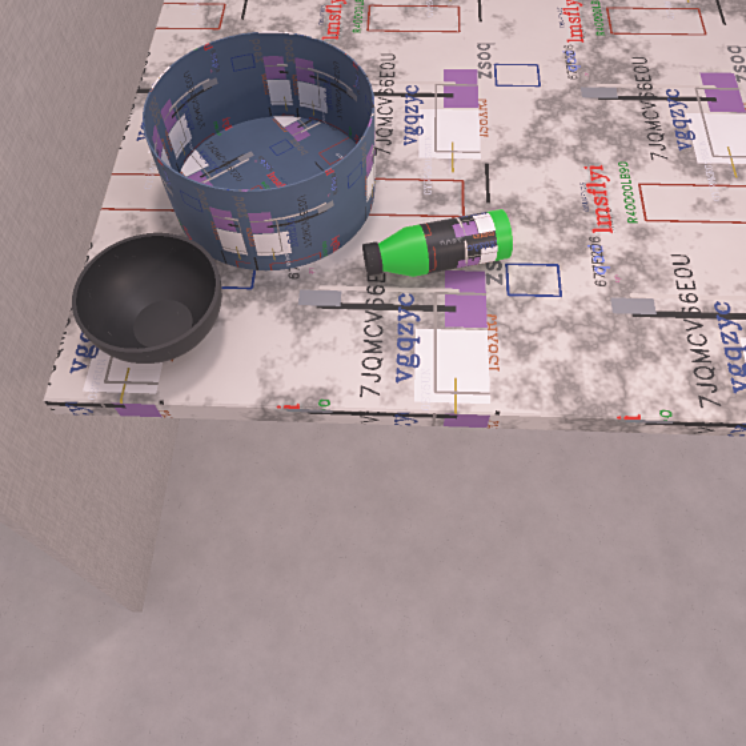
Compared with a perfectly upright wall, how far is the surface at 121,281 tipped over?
36°.
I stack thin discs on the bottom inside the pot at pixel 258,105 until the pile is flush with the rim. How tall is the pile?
4.0 inches.
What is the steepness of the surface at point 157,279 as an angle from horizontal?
43°.
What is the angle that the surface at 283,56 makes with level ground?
90°.
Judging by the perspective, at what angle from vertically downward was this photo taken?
30°.
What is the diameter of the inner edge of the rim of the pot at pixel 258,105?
8.1 inches.
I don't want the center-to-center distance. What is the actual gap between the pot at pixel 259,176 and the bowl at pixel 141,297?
0.9 inches.
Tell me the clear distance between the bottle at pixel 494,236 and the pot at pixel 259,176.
1.1 inches.
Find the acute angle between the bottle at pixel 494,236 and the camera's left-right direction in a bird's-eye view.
13°.
